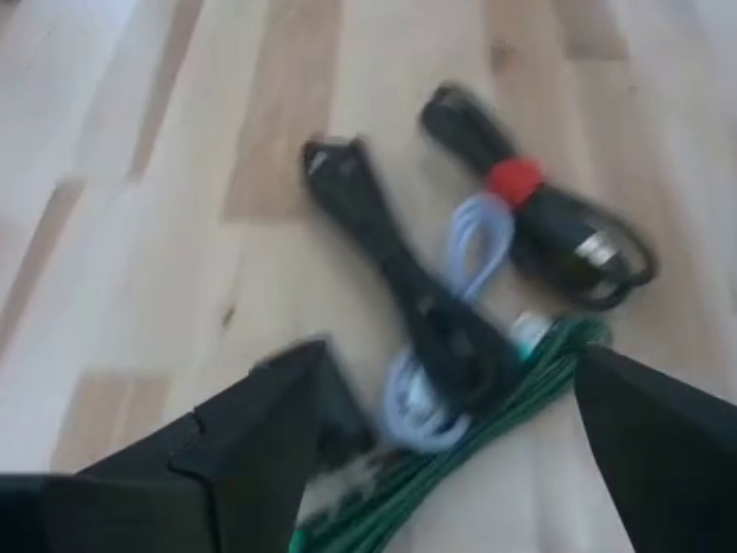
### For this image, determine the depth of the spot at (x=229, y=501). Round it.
6 cm, roughly.

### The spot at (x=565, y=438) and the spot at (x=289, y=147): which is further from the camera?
The spot at (x=289, y=147) sits farther back.

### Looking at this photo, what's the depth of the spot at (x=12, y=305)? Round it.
Maybe 25 cm.

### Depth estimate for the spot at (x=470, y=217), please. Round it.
23 cm or so.

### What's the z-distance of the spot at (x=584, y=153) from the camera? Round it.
27 cm.

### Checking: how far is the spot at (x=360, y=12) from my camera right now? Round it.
It's 34 cm away.

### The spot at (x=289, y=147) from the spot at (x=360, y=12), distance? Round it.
I get 12 cm.

